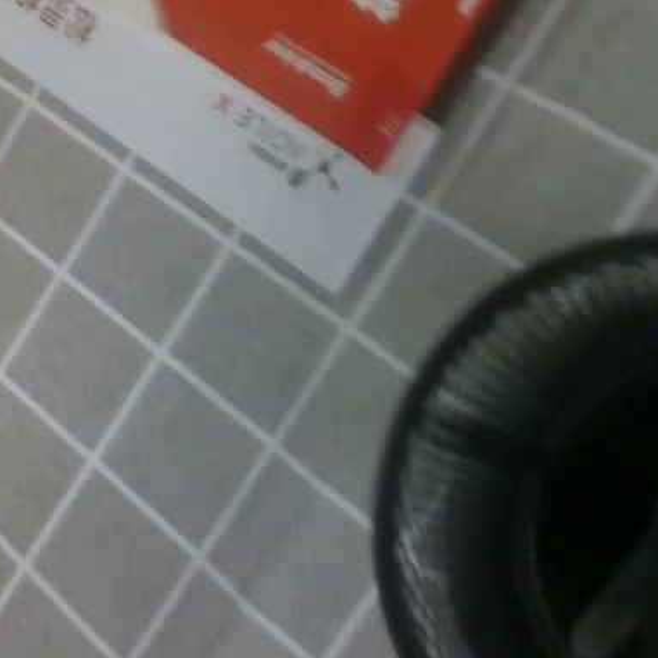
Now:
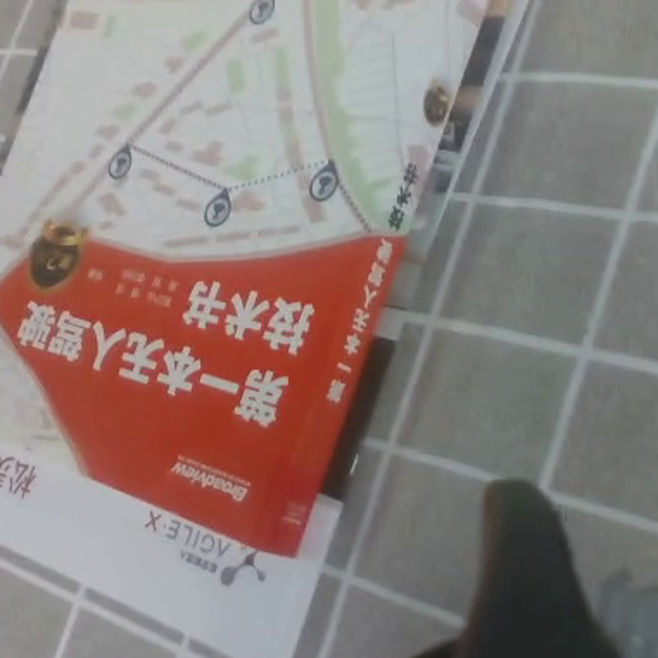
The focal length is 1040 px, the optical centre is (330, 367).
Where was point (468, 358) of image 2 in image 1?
[623, 4]
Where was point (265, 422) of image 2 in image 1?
[383, 16]
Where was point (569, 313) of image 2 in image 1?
out of view
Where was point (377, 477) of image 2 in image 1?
[484, 111]
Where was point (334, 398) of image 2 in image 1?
[464, 9]
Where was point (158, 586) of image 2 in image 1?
[216, 172]
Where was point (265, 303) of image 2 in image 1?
out of view
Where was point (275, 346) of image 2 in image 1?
out of view
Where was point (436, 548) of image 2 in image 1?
[529, 197]
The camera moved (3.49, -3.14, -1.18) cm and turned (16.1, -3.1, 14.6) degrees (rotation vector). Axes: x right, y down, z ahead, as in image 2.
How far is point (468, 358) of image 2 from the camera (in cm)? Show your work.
Same point in image 1: (623, 4)
Lens distortion: small
Without the rotation = (623, 4) rotated by (-16.1, 3.1, -14.6) degrees = (603, 240)
Shift in x = 603 − 468 = 135 px
Pixels from centre = 603 − 330 = 273 px
Depth = (focal length × move right − pixels from centre × move ahead) / shift = (1040 × 3.49 − 273 × (-1.18)) / 135 = (3629.6 − (-322.14)) / 135 = 3951.74 / 135 = 29.3 cm
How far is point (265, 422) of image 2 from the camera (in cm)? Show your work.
Same point in image 1: (383, 16)
Lens distortion: small
Without the rotation = (383, 16) rotated by (-16.1, 3.1, -14.6) degrees = (385, 309)
Shift in x = 385 − 265 = 120 px
Pixels from centre = 385 − 330 = 55 px
Depth = (focal length × move right − pixels from centre × move ahead) / shift = (1040 × 3.49 − 55 × (-1.18)) / 120 = (3629.6 − (-64.9)) / 120 = 3694.5 / 120 = 30.8 cm
